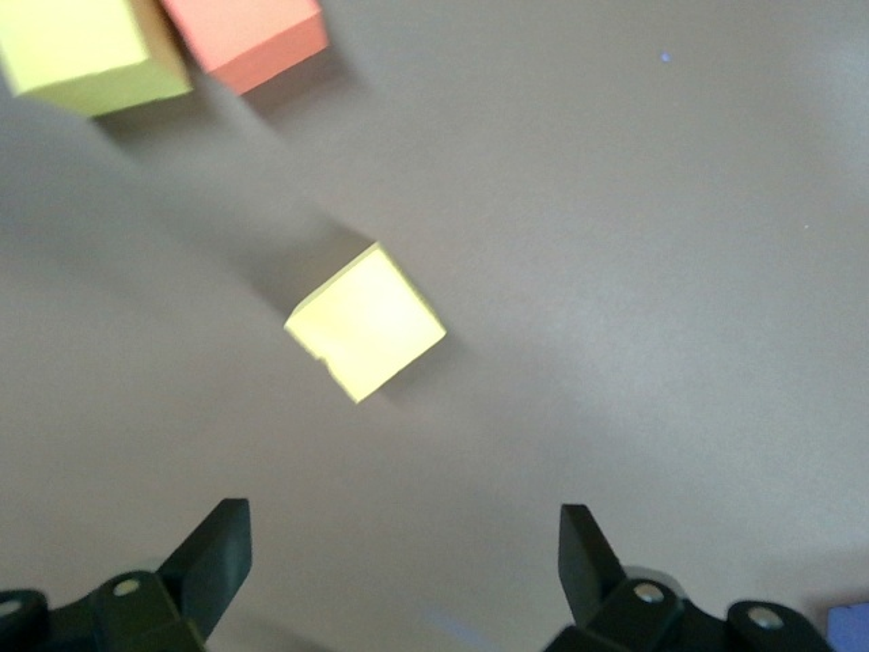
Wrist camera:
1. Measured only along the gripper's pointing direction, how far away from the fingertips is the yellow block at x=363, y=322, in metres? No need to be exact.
about 0.12 m
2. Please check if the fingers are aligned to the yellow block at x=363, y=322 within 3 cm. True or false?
false
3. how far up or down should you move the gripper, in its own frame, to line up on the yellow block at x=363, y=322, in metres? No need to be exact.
up: 0.06 m
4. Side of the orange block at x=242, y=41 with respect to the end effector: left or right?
left
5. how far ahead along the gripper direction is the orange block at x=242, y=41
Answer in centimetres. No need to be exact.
about 9 cm
